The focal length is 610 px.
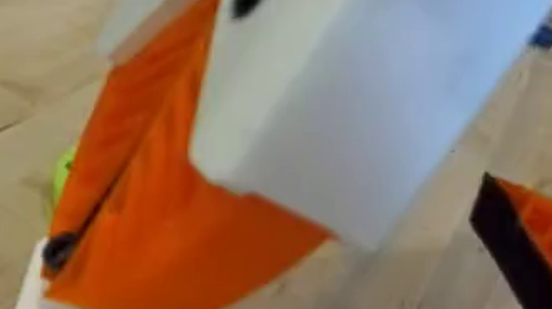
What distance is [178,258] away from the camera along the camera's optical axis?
11.7 cm

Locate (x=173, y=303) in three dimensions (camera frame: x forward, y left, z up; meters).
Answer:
(0.127, 0.022, -0.032)

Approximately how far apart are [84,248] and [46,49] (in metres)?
0.384

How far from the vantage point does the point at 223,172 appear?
0.329 feet

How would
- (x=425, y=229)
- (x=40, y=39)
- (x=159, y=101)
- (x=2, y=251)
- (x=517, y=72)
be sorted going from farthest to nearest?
(x=517, y=72), (x=40, y=39), (x=425, y=229), (x=2, y=251), (x=159, y=101)

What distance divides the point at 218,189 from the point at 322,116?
0.074 feet

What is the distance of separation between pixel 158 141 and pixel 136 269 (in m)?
0.028

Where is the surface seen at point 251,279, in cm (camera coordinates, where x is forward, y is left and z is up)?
(12.4, 0.5, -2.5)

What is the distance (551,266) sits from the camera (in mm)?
113

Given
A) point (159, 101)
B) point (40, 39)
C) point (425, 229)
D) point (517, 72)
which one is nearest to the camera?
point (159, 101)

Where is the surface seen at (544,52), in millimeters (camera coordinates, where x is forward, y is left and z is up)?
(801, -326, 125)

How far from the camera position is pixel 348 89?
102 mm

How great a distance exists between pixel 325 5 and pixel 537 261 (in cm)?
6.1

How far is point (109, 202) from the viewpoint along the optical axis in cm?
13.8

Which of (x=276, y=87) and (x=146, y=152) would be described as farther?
(x=146, y=152)

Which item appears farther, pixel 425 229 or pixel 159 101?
pixel 425 229

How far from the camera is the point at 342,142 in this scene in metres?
0.105

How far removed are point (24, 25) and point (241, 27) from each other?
44.7 cm

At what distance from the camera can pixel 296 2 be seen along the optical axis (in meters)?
0.100

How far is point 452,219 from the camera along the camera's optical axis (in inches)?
18.33

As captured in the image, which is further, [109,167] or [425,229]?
[425,229]

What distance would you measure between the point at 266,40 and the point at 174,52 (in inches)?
2.13

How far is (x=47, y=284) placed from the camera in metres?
0.133
